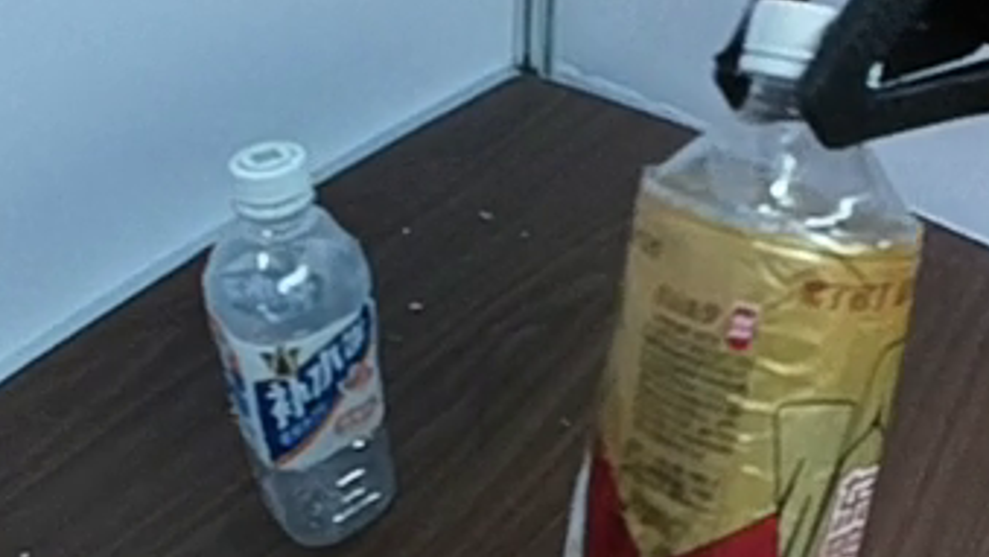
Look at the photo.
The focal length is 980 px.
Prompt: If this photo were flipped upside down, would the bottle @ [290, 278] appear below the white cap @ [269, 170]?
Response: no

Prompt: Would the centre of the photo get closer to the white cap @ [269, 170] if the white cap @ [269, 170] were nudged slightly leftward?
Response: no

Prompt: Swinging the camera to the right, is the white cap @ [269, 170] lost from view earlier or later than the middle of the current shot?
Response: earlier

